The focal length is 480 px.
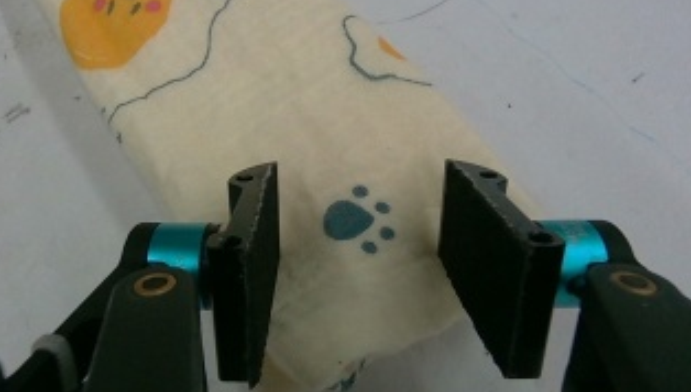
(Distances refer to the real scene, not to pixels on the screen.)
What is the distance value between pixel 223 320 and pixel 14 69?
0.450 ft

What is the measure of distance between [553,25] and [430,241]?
8.6 centimetres

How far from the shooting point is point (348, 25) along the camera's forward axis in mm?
118

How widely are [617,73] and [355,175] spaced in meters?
0.085

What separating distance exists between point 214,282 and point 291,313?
27mm

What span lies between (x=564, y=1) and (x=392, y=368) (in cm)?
11.7

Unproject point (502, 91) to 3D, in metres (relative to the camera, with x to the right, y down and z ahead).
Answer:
(0.043, -0.029, 0.135)

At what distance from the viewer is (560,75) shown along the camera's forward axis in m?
0.136

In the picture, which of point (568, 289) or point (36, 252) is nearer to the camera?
point (568, 289)

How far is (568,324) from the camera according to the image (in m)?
0.097

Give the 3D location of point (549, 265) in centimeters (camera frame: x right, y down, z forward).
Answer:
(2.8, 0.9, 6.8)

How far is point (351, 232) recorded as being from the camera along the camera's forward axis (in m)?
0.096

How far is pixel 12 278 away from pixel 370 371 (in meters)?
0.097

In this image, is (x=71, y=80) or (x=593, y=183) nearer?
(x=593, y=183)

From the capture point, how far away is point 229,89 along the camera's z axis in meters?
0.116

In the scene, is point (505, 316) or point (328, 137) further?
point (328, 137)

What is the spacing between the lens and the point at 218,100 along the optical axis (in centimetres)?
11.1

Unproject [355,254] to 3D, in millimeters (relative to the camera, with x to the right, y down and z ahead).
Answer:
(2, 11, 94)

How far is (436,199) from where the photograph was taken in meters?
0.101

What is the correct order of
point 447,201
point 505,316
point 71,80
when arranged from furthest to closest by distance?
point 71,80
point 447,201
point 505,316

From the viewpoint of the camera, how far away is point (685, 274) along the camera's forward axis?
11.3 cm

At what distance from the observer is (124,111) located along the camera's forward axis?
120 millimetres

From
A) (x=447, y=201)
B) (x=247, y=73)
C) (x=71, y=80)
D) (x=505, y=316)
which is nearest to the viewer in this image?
(x=505, y=316)
